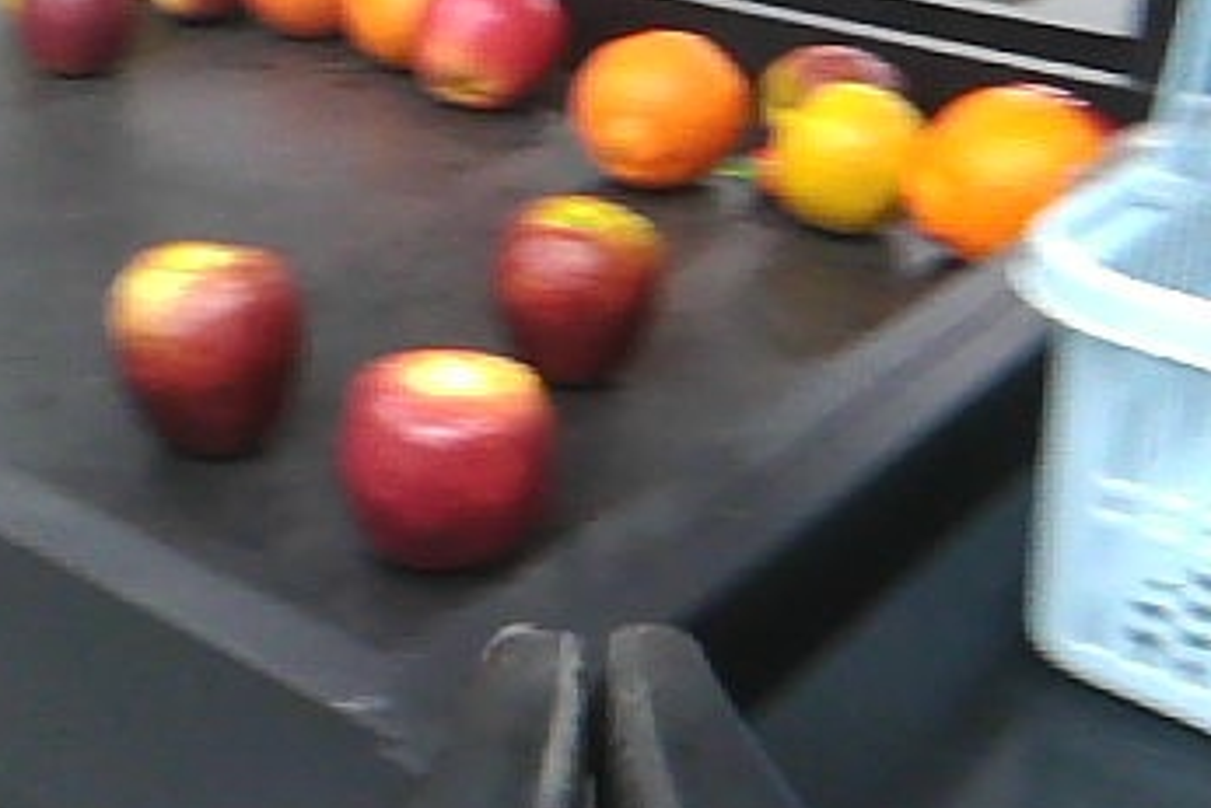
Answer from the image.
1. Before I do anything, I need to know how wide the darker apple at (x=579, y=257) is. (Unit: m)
About 0.069 m
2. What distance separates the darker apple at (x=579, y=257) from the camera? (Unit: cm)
About 73.4 cm
